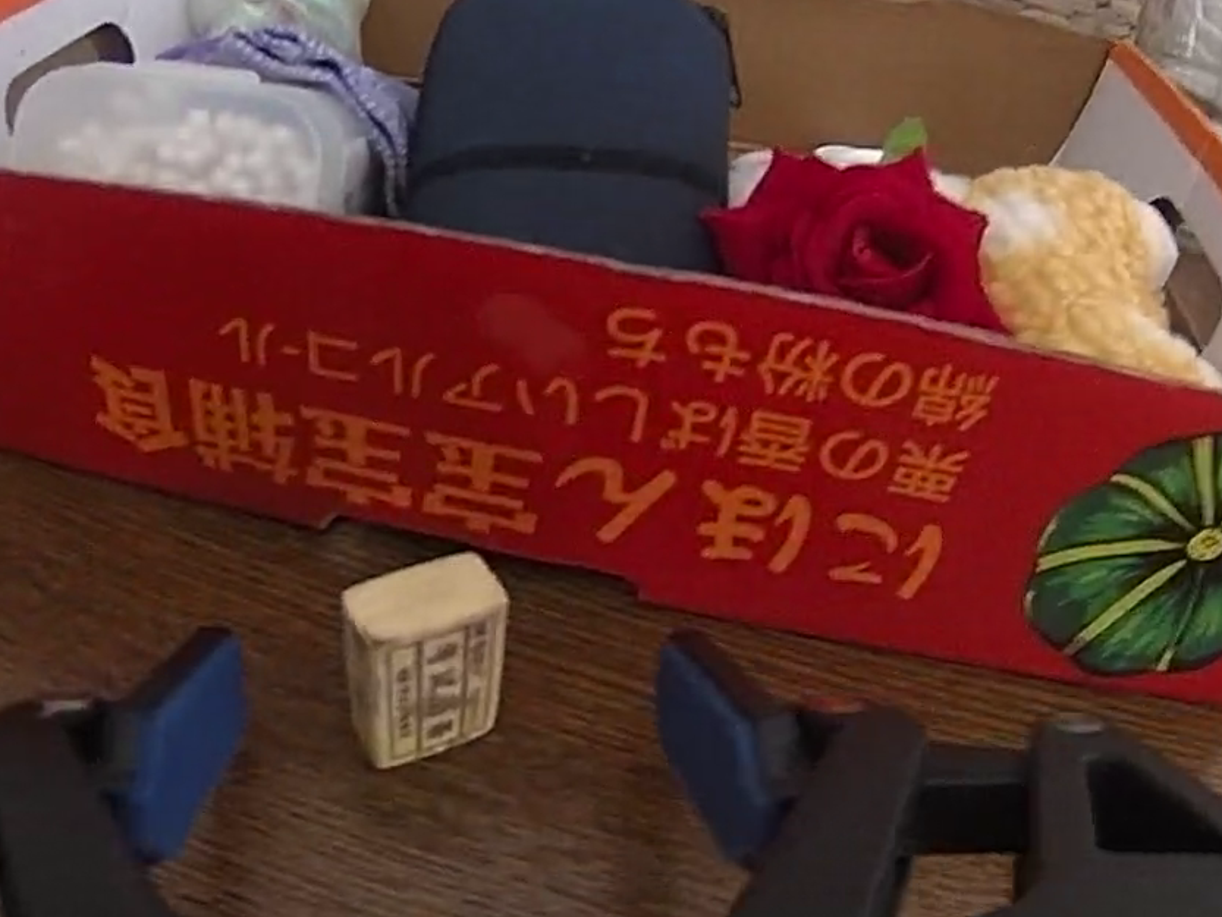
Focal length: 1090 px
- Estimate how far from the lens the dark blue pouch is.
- roughly 8.8 inches
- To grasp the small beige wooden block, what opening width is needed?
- roughly 1.0 inches
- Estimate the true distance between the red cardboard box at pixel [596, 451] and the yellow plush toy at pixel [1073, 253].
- roughly 4.5 inches
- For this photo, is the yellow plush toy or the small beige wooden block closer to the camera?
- the small beige wooden block
